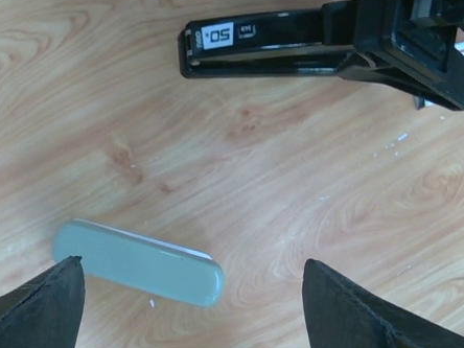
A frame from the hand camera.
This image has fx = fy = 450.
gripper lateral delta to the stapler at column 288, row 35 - right by 0.056m
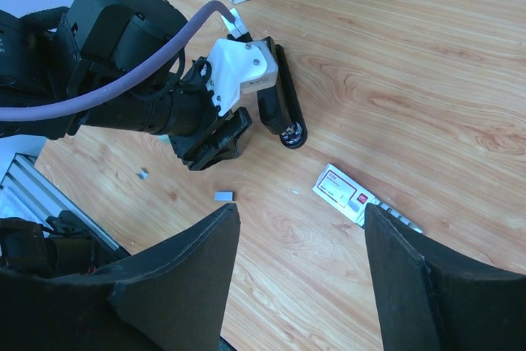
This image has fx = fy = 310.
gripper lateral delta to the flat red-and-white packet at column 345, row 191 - right by 0.057m
